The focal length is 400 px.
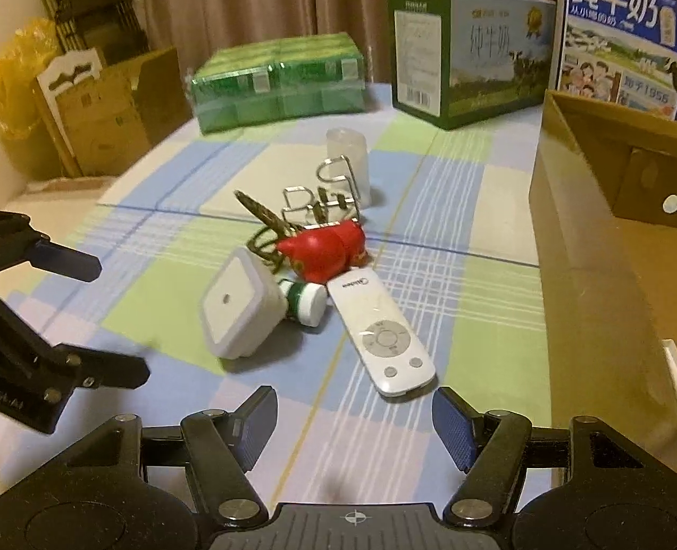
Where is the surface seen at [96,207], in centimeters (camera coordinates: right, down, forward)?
(-34.3, -10.0, 48.5)

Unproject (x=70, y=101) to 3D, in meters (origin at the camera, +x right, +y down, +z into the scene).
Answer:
(-0.927, -0.612, 1.050)

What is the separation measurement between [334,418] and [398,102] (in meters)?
0.514

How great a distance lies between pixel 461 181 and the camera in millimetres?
432

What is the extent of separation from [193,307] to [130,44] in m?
1.926

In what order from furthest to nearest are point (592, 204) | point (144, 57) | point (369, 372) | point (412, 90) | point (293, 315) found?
1. point (144, 57)
2. point (412, 90)
3. point (293, 315)
4. point (369, 372)
5. point (592, 204)

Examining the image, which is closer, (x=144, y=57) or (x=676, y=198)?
(x=676, y=198)

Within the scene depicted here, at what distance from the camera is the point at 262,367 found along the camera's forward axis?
0.275 meters

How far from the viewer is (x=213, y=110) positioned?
1.865 feet

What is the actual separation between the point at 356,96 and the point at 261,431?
1.866 ft

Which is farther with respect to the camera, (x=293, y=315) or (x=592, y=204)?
(x=293, y=315)

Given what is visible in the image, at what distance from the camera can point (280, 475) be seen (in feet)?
0.703

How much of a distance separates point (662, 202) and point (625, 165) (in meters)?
0.075

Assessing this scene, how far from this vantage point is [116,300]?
0.341 meters

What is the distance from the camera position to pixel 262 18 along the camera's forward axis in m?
1.404

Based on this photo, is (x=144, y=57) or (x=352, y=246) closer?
(x=352, y=246)

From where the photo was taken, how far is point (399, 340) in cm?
26.4

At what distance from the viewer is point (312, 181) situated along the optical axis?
0.457 meters

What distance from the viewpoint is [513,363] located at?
0.257 meters

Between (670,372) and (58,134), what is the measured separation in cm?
164.5

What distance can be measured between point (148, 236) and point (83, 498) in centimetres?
41.0

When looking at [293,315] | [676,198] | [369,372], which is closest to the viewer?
[369,372]

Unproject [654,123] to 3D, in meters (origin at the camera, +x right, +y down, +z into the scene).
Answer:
(0.309, -0.158, 0.280)
